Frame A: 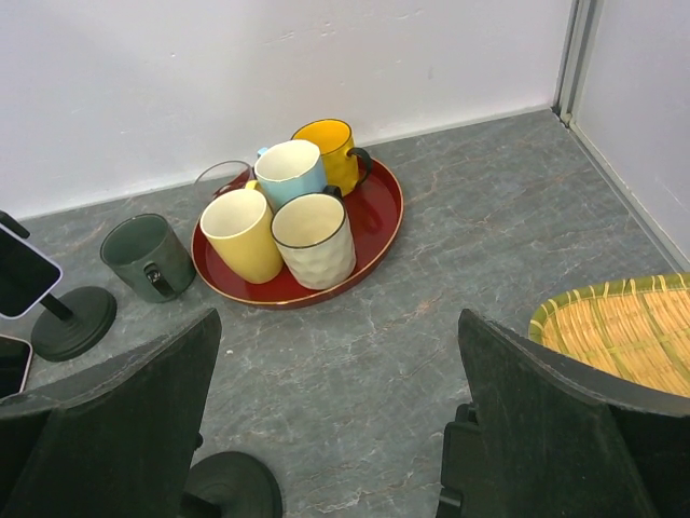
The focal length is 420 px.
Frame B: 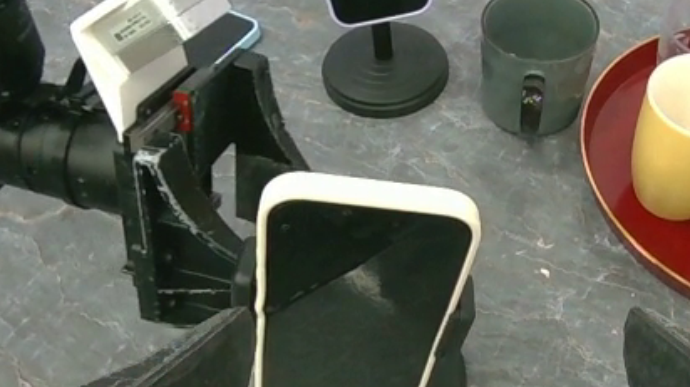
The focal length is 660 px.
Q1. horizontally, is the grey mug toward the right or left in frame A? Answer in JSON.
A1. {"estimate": "left"}

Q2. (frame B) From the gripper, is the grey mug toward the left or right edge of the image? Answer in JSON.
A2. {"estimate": "right"}

